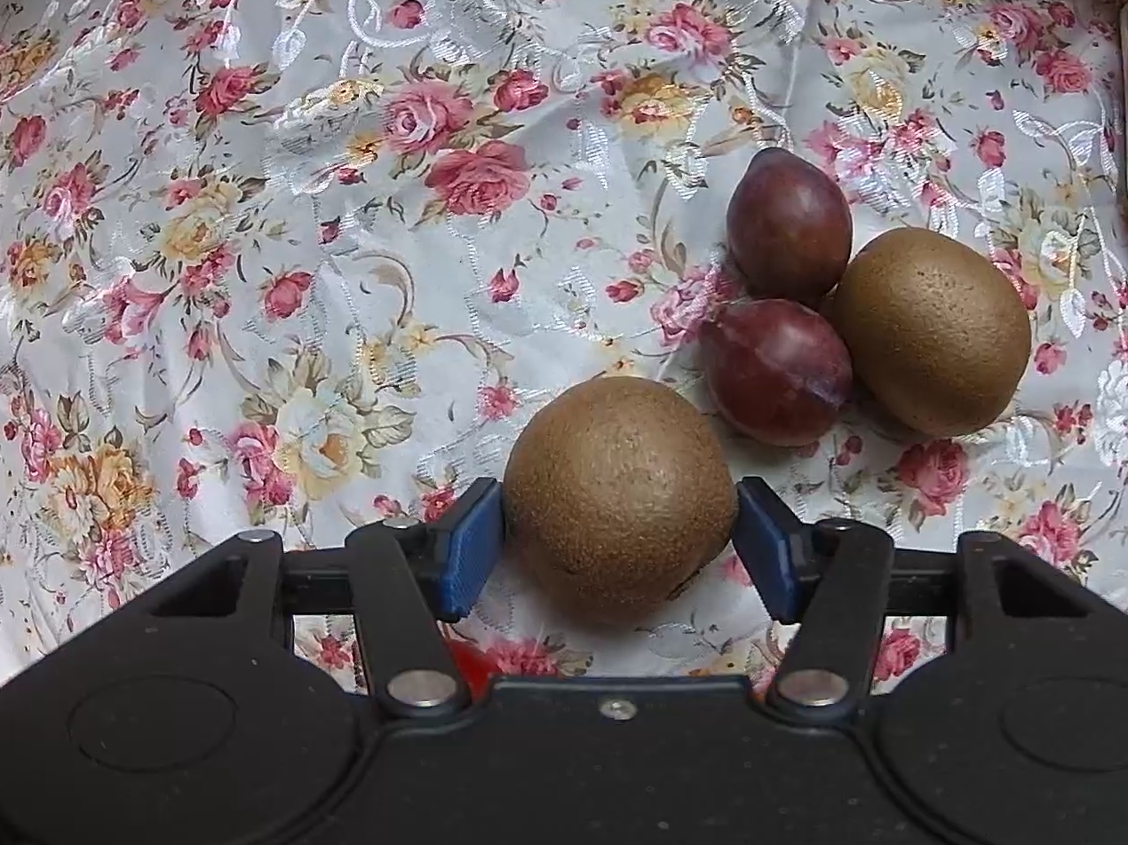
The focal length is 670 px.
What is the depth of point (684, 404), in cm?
14.1
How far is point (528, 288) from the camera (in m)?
0.180
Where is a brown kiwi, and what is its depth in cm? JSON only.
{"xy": [616, 486], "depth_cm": 12.4}
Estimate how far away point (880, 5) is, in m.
0.207
